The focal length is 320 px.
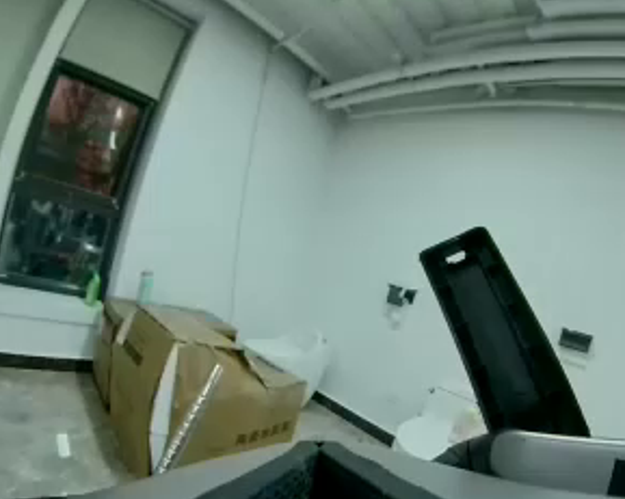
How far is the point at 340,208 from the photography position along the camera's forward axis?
2.767 meters

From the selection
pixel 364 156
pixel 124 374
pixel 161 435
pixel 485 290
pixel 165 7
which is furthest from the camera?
pixel 364 156

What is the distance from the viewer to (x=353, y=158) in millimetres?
2819

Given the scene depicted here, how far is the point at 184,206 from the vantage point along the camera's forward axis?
212.5 cm

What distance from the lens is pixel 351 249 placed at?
8.474 ft

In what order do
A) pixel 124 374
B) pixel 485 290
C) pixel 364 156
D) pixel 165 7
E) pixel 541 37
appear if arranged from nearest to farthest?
pixel 485 290 → pixel 124 374 → pixel 541 37 → pixel 165 7 → pixel 364 156

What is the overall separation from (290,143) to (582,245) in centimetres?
221.8

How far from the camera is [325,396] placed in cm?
238.1

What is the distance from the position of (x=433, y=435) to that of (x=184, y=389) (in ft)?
3.588

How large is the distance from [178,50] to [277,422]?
248.3 cm

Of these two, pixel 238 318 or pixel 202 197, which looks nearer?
pixel 202 197

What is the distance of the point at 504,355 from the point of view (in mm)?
152

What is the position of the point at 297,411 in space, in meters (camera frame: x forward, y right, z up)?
(1.558, -0.080, -0.838)

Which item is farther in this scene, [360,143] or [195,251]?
[360,143]

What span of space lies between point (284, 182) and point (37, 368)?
7.243 feet

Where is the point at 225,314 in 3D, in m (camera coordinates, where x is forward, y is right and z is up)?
(2.438, -0.671, -0.496)

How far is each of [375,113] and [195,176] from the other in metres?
1.606

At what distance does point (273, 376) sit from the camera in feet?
5.019

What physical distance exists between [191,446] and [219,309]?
4.460 ft

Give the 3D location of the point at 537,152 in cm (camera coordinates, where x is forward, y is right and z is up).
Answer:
(181.5, 141.7, 64.6)

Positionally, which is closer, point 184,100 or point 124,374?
point 124,374

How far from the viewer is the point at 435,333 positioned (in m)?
1.976

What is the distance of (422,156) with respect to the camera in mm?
2373
